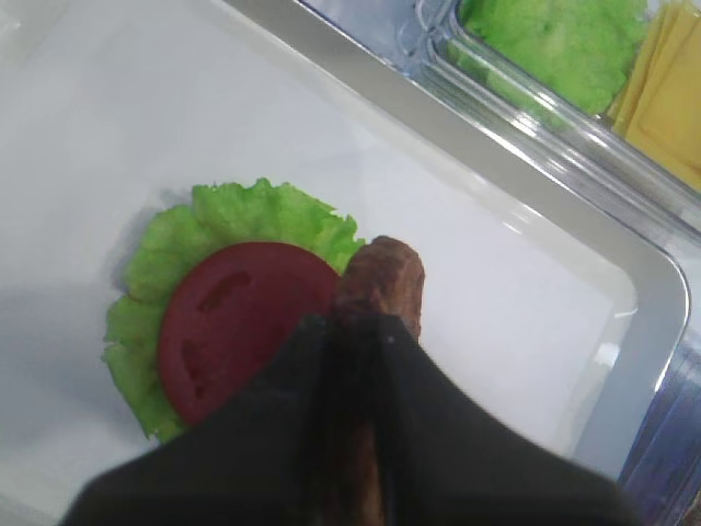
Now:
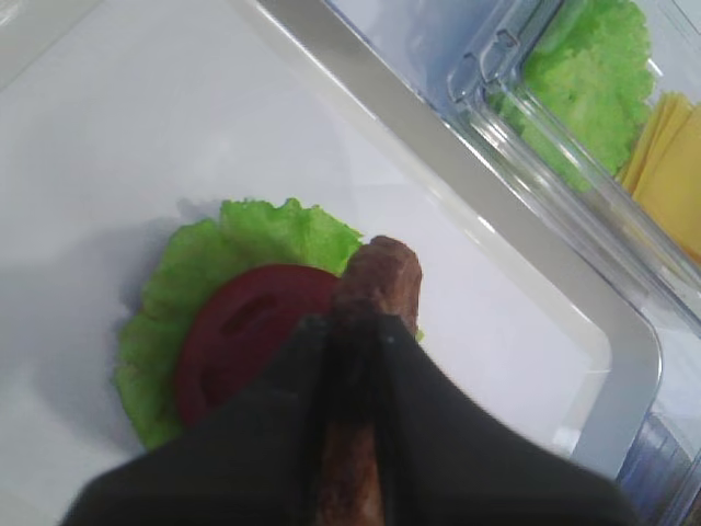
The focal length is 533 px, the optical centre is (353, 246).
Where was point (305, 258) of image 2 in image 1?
[278, 234]
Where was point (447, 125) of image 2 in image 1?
[415, 84]
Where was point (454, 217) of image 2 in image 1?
[441, 173]
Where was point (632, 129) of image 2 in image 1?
[629, 49]
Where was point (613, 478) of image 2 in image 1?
[641, 422]
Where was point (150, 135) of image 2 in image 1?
[126, 136]
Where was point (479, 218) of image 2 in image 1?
[469, 171]
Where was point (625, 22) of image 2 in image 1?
out of view
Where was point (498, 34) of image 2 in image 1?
out of view
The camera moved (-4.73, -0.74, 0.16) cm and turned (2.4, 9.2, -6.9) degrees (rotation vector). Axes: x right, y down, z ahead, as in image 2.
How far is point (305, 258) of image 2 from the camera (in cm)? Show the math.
Same point in image 1: (278, 234)
Lens distortion: small
Without the rotation = (278, 234) rotated by (-2.4, -9.2, 6.9) degrees = (189, 242)
Disparity in x = 189 - 305 = -116 px
Pixels from centre = 189 - 353 = -164 px
Depth = (focal length · move right - pixels from centre · move ahead) / disparity = (533 · (-4.73) - (-164) · 0.16) / (-116) = (-2521.09 - (-26.24)) / (-116) = -2494.85 / (-116) = 21.5 cm
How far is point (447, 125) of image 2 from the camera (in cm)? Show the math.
Same point in image 1: (415, 84)
Lens distortion: small
Without the rotation = (415, 84) rotated by (-2.4, -9.2, 6.9) degrees = (346, 113)
Disparity in x = 346 - 447 = -101 px
Pixels from centre = 346 - 353 = -7 px
Depth = (focal length · move right - pixels from centre · move ahead) / disparity = (533 · (-4.73) - (-7) · 0.16) / (-101) = (-2521.09 - (-1.12)) / (-101) = -2519.97 / (-101) = 25.0 cm
